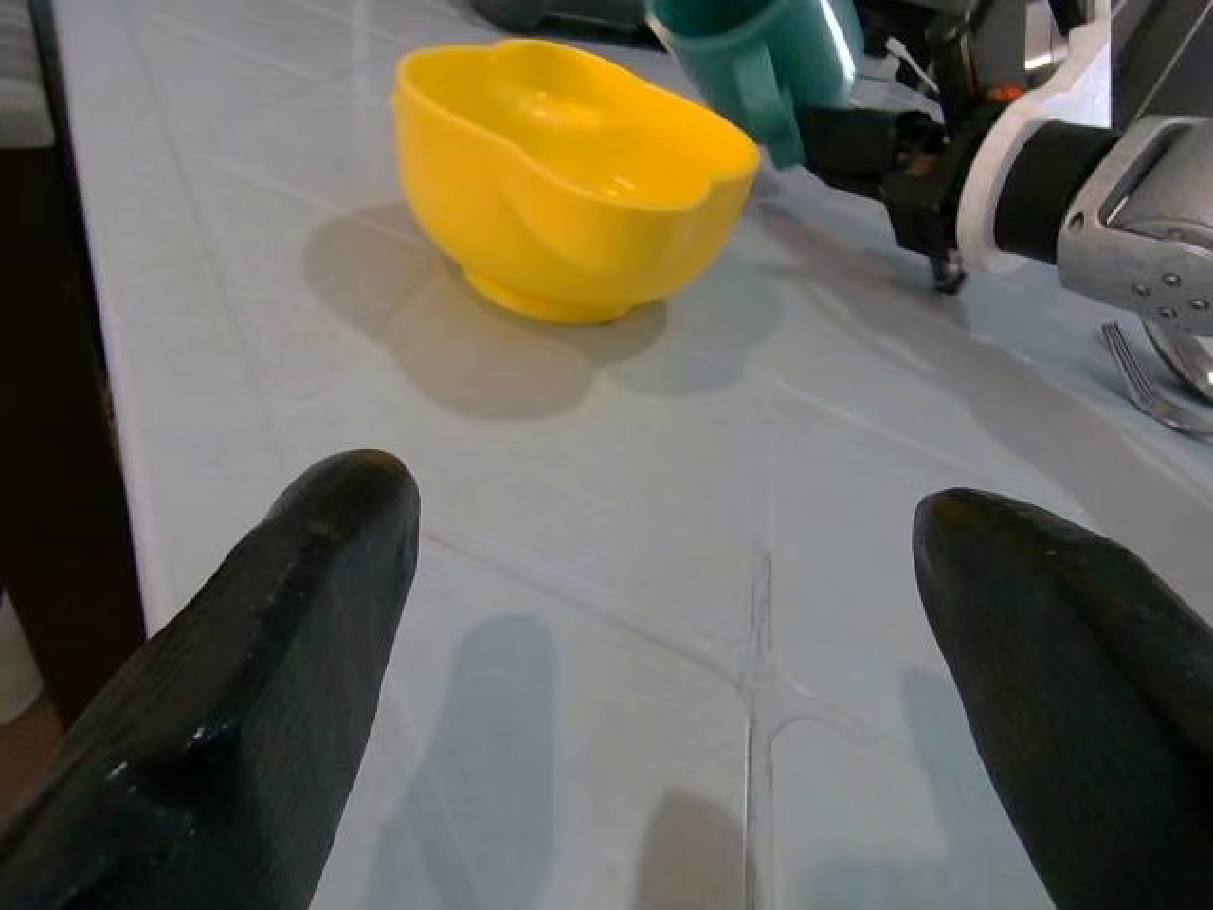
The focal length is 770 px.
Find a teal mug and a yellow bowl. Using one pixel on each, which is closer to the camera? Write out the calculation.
Teal mug: pixel (764, 57), depth: about 30.9 cm
Yellow bowl: pixel (616, 203), depth: about 18.6 cm
Compare the depths: 18.6 < 30.9
Closer: yellow bowl
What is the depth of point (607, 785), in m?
0.128
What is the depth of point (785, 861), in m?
0.125
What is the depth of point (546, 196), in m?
0.190
